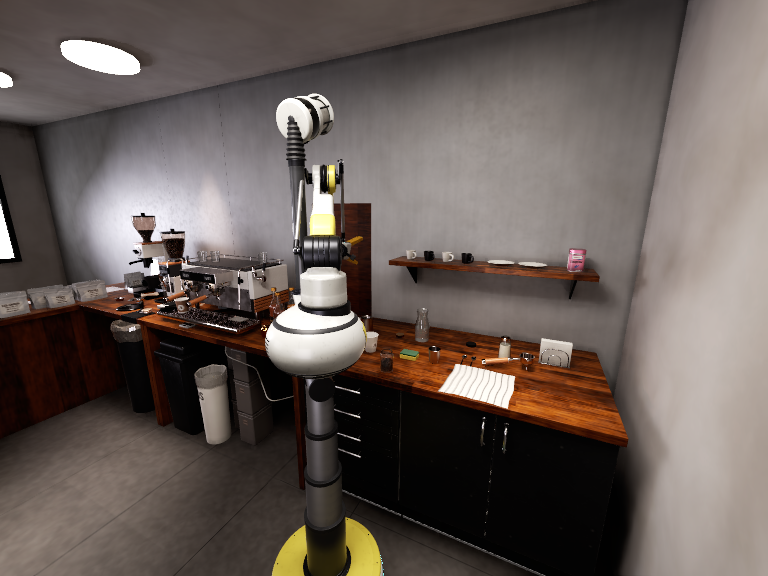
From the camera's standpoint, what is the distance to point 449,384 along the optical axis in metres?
1.549

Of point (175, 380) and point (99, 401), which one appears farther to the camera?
point (99, 401)

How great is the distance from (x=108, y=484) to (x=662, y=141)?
3.699 meters

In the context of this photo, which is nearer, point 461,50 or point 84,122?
point 461,50

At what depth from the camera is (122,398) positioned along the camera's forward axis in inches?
118.65

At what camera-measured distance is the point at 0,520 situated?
72.11 inches

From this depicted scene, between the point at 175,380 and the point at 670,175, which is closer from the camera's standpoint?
the point at 670,175

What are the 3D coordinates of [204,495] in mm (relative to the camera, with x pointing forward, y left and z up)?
(1998, 1098, -1270)

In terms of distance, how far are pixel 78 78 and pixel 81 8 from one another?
1265 mm

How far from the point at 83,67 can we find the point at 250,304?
212.4cm

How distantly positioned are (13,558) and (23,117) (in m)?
4.463

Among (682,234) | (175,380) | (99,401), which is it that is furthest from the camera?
(99,401)

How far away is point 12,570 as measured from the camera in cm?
157.9

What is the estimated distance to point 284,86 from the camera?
7.969ft

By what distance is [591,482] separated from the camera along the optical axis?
1312 mm

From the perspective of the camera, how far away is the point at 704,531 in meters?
0.889

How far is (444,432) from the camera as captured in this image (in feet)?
5.106

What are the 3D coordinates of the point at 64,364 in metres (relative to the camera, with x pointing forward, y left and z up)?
(2.777, 2.717, -0.651)

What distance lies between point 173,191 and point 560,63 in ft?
10.996

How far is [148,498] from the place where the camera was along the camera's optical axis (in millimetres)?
1975

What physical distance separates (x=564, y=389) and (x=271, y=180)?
2492 millimetres

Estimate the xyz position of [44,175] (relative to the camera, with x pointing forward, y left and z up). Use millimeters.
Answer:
(4216, 4383, 1452)

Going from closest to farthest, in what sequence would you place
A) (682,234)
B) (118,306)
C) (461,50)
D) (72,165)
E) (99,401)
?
1. (682,234)
2. (461,50)
3. (118,306)
4. (99,401)
5. (72,165)
